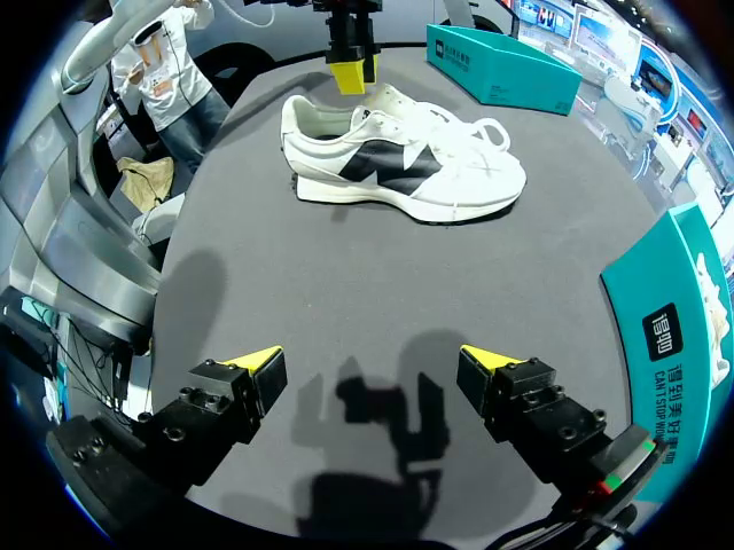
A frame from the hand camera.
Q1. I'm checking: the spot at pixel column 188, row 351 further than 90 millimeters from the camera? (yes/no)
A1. Yes

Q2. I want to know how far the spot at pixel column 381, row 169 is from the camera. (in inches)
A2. 9.3 inches

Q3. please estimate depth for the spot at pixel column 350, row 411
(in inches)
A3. 7.2 inches

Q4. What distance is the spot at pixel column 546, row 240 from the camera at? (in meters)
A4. 0.242 meters

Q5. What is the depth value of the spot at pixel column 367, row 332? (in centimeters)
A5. 21.6 centimeters

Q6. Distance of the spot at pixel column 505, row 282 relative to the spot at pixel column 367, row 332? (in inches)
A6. 5.8 inches

